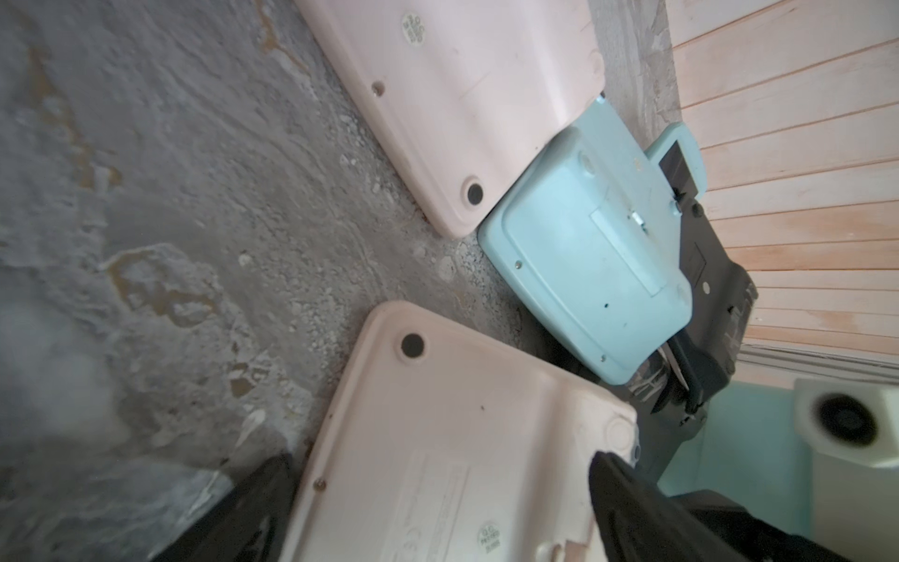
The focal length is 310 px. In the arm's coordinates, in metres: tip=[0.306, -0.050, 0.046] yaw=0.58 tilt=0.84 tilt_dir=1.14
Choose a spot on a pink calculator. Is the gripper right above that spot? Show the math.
Pink calculator: pixel (438, 438)
Going straight down, the gripper lands at: (420, 451)
Gap right in the picture: about 0.007 m
Gap up in the picture: about 0.003 m
Picture right, in the arm's axes = (cos(yaw), sin(yaw)) = (cos(0.58), sin(0.58)) = (0.836, 0.548)
Picture up, in the arm's axes = (-sin(yaw), cos(yaw)) = (-0.548, 0.836)
Move = gap right * picture right + gap up * picture up = 0.007 * (0.836, 0.548) + 0.003 * (-0.548, 0.836) = (0.004, 0.006) m
Goal = tip + move = (0.306, -0.050) + (0.004, 0.006) = (0.310, -0.044) m
Length of the move = sqrt(0.004^2 + 0.006^2) = 0.007 m
Lined up (within 0.02 m)? 0.007 < 0.02, so yes
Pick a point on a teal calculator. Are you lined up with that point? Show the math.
Teal calculator: pixel (584, 273)
Going straight down, the gripper lands at: (420, 451)
Gap right in the picture: about 0.089 m
Gap up in the picture: about 0.053 m
Picture right, in the arm's axes = (cos(yaw), sin(yaw)) = (cos(0.58), sin(0.58)) = (0.836, 0.548)
Picture up, in the arm's axes = (-sin(yaw), cos(yaw)) = (-0.548, 0.836)
Move = gap right * picture right + gap up * picture up = 0.089 * (0.836, 0.548) + 0.053 * (-0.548, 0.836) = (0.045, 0.093) m
Goal = tip + move = (0.306, -0.050) + (0.045, 0.093) = (0.351, 0.043) m
Length of the move = sqrt(0.045^2 + 0.093^2) = 0.103 m
Lined up (within 0.02 m)? 0.103 >= 0.02, so no
